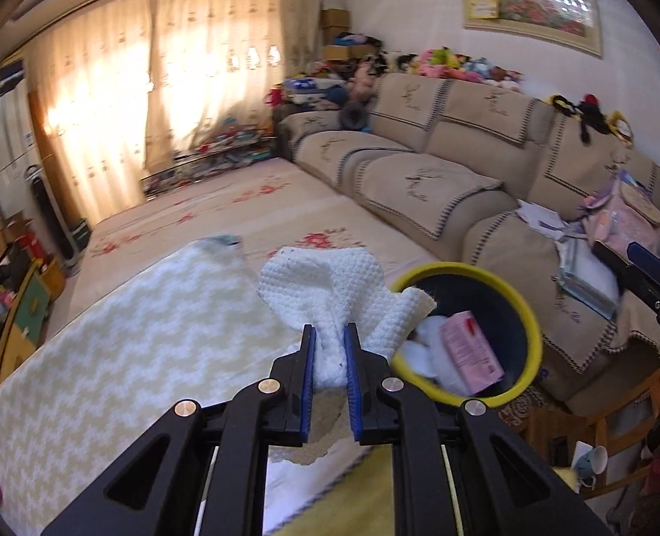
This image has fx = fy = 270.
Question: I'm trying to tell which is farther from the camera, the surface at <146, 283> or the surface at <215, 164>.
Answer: the surface at <215, 164>

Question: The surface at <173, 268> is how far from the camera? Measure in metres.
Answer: 0.308m

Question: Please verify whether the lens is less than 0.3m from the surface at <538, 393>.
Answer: no

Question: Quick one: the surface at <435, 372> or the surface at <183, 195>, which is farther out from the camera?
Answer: the surface at <183, 195>

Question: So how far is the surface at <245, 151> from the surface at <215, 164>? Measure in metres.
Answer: 0.291m

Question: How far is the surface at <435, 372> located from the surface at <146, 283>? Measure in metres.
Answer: 0.400m

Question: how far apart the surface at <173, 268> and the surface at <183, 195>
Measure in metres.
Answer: 1.869m

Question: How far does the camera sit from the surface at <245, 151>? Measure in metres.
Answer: 2.142m

